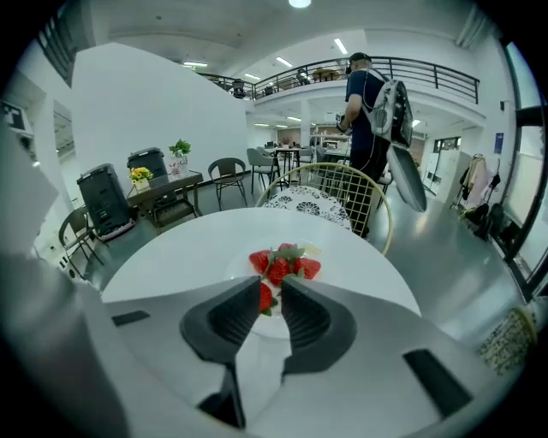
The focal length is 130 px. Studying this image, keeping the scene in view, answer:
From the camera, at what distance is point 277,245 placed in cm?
25.6

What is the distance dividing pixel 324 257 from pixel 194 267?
0.787 ft

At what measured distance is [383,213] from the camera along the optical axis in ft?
5.689

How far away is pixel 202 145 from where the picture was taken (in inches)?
89.47

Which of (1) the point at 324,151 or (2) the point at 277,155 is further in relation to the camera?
(2) the point at 277,155

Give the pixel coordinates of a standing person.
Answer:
(360,91)

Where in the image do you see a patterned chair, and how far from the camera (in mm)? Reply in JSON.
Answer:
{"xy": [307, 204], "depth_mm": 604}

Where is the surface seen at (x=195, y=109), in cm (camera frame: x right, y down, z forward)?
(-156.8, -213.2, 188.7)

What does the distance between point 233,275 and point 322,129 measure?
4.975 metres

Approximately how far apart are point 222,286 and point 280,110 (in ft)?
18.426

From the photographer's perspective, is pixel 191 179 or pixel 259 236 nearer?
pixel 259 236

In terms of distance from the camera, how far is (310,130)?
3.762 meters

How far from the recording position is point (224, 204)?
196.5cm

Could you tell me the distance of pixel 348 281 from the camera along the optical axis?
17.9 centimetres

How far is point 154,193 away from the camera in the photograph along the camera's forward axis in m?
0.708

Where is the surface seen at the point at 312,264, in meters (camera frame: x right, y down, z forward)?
(0.056, 0.071, 0.177)

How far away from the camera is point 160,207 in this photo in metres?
1.103

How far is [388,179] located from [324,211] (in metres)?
1.592

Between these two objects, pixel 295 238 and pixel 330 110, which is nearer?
pixel 295 238
